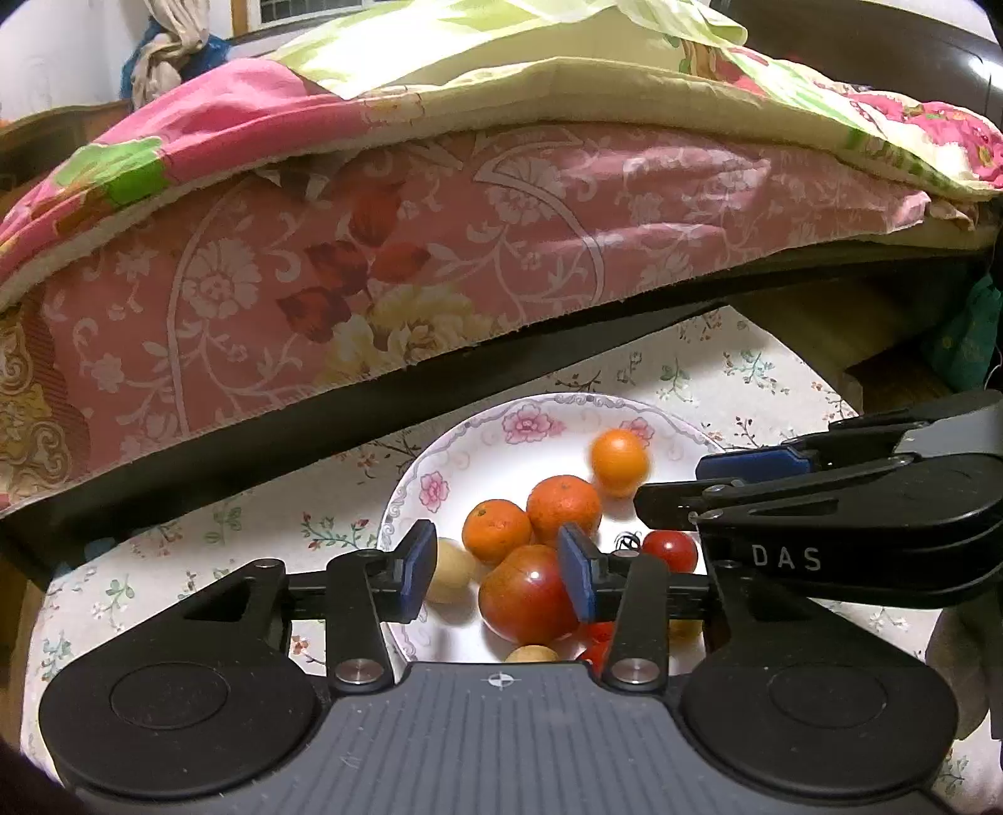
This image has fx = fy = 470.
What's the z-distance of the orange from the camera?
A: 37.9 centimeters
B: 22.4 centimeters
C: 64.4 centimeters
D: 13.2 centimeters
Answer: B
Give me the width of the orange, please.
A: 3.0 centimeters
B: 1.5 centimeters
Answer: A
Could you figure out which of the large red tomato and the pink floral cover is farther away?
A: the pink floral cover
B: the large red tomato
Answer: A
How far away does the white floral plate sit from the point where this was shot?
A: 23.4 centimeters
B: 47.6 centimeters
C: 96.8 centimeters
D: 11.5 centimeters
Answer: A
